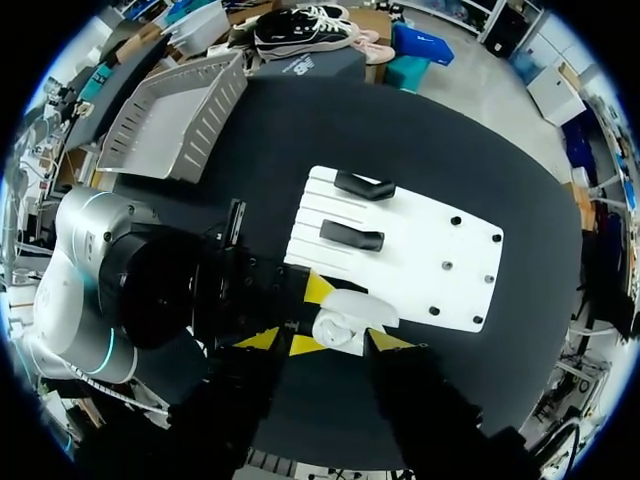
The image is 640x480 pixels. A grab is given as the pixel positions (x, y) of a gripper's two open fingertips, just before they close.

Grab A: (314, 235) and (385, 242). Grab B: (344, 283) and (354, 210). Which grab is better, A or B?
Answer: A

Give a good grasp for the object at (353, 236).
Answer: [[345, 255], [354, 220]]

